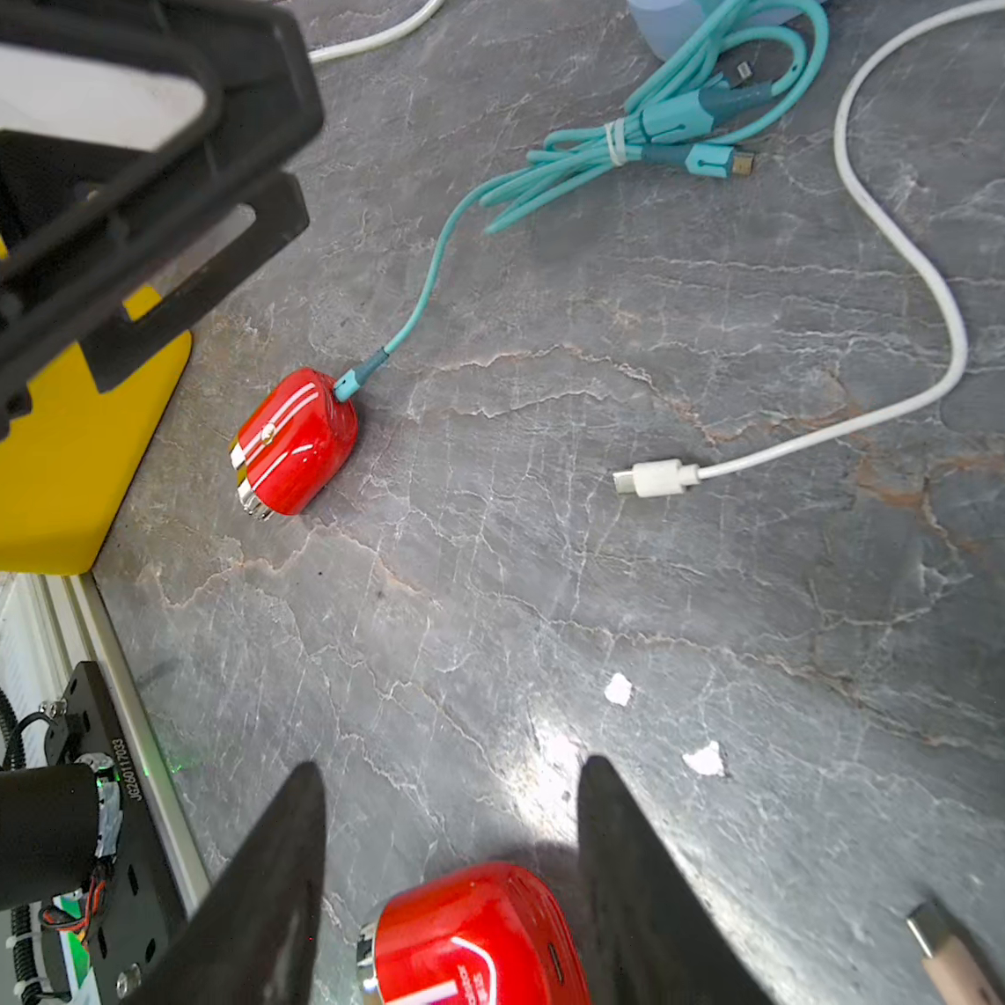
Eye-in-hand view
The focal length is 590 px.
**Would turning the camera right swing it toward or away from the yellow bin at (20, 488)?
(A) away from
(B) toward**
A

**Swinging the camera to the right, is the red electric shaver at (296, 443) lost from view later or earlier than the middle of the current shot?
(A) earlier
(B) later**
A

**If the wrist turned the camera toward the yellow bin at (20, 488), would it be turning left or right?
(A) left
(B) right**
A

